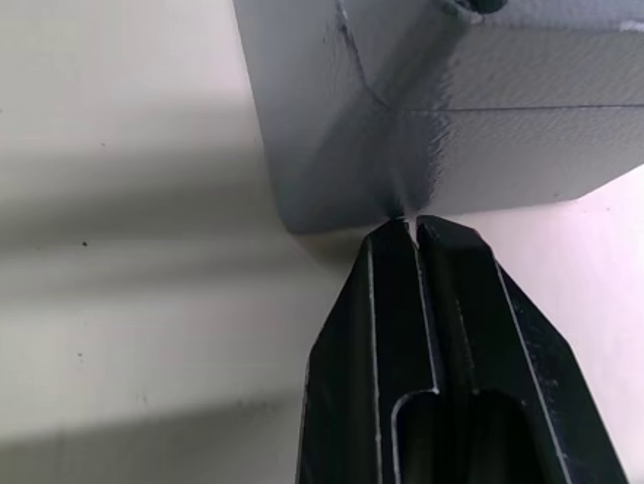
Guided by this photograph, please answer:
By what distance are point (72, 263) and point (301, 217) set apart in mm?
37

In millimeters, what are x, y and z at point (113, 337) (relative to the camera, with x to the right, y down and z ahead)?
(-32, 14, 91)

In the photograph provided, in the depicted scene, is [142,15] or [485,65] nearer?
[485,65]

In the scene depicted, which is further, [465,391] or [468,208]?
[468,208]

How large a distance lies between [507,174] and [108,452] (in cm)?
7.4

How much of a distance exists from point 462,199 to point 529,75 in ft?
0.12

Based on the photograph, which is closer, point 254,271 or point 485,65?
point 485,65

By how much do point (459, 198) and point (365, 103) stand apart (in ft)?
0.12

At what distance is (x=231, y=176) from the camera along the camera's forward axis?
0.340 feet

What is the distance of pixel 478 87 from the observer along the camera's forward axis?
2.51 inches

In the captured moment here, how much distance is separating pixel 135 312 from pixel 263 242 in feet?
0.08

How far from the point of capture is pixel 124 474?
0.09 metres

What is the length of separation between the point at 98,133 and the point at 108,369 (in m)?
0.04

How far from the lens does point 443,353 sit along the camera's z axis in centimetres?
6.7

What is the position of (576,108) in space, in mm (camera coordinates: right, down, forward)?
(34, -18, 72)

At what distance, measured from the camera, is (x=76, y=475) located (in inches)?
3.34

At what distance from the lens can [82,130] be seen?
100 millimetres

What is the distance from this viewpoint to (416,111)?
0.07 m

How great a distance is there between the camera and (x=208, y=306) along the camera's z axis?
0.314 ft

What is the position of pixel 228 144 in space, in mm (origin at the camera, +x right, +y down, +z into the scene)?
(-17, -18, 105)

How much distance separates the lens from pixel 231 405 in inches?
3.61
